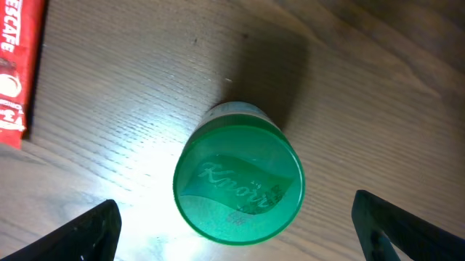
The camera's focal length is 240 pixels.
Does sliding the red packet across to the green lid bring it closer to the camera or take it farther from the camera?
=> closer
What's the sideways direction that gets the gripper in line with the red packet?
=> left
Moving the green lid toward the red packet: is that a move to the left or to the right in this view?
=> left
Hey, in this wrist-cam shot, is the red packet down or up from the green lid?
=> up
